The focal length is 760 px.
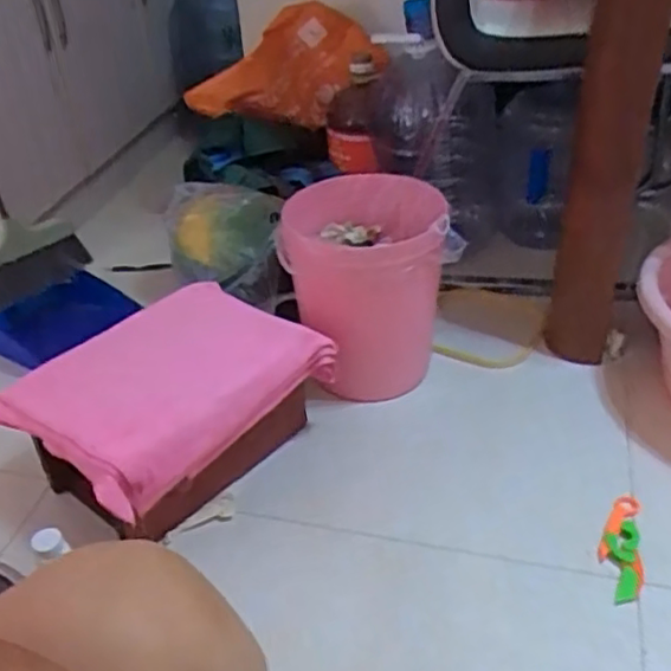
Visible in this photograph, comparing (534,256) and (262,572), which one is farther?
(534,256)

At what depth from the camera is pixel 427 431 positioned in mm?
1197

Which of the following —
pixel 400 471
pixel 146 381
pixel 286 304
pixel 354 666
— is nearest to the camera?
pixel 354 666

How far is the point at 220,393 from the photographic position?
1049 mm

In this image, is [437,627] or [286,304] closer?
[437,627]

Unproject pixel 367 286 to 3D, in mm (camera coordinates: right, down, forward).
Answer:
(47, -72, 1126)

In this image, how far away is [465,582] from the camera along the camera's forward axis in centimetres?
98.8

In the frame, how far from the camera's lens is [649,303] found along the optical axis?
1.158 m

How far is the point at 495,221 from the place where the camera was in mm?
1506

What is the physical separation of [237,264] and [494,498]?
60.4cm

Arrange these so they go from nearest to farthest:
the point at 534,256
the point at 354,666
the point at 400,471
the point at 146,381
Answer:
the point at 354,666
the point at 146,381
the point at 400,471
the point at 534,256

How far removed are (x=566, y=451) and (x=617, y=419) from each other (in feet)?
0.346

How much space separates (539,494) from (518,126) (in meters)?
0.686

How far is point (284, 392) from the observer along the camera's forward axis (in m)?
1.091

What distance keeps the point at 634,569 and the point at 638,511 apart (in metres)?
0.106

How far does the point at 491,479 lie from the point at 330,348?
305mm

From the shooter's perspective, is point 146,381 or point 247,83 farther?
point 247,83

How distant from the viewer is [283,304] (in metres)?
1.342

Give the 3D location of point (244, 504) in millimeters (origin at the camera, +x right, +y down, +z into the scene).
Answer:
(-133, 248, 1105)

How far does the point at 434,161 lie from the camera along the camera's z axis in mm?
1431

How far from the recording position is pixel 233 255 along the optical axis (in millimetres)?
1349

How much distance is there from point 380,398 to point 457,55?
619 mm

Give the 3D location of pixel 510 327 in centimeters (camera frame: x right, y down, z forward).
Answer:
(31.4, -1.5, 137.6)
